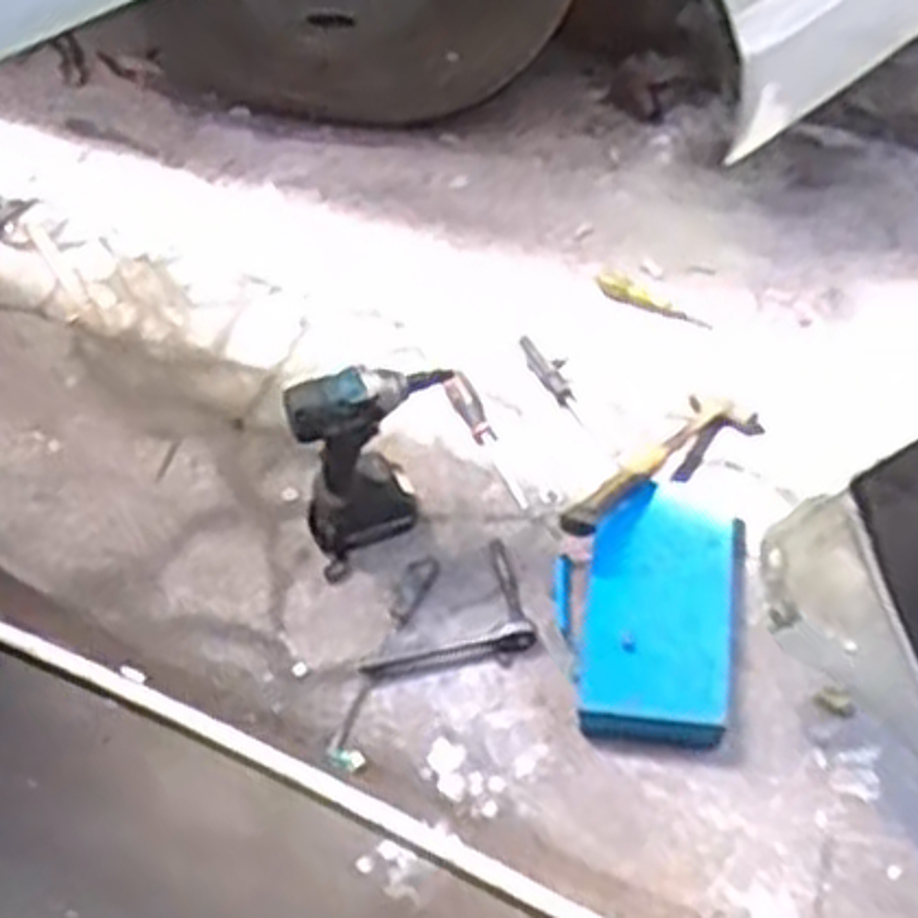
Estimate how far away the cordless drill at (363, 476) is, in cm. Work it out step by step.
Edge pixels: (345, 367), (345, 575)
Actual span across the line of sight: about 22.9 cm
Apparent span = 575 - 367 = 208 px
Focal length: about 1440 px
Depth = focal length * actual span / apparent span = 1440 * 22.9 / 208 = 158.5 cm
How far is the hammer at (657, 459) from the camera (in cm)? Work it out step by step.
Edge pixels: (560, 529), (753, 412)
Actual span across the line of sight: about 26.2 cm
Apparent span = sqrt((753 - 560)^2 + (529 - 412)^2) = 226 px
Depth = focal length * actual span / apparent span = 1440 * 26.2 / 226 = 166.9 cm
